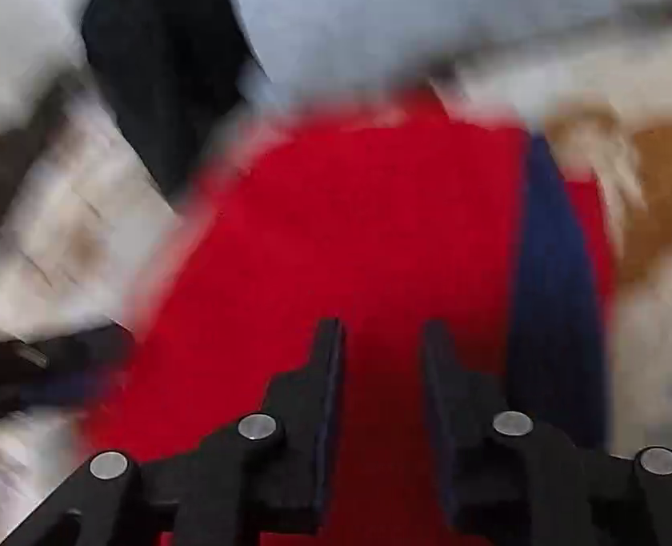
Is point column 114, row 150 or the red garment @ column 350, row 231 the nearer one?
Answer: That's the red garment @ column 350, row 231.
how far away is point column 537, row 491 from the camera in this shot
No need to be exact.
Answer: Its depth is about 6 cm.
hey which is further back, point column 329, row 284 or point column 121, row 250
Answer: Point column 121, row 250 is the more distant one.
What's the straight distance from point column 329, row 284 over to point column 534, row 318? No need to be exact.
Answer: It's about 8 cm.
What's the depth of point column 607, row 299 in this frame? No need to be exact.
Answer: Depth: 17 cm.
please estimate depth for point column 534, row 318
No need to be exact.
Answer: 15 cm, roughly.
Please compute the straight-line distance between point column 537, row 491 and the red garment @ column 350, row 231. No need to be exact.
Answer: Roughly 15 cm in a straight line.
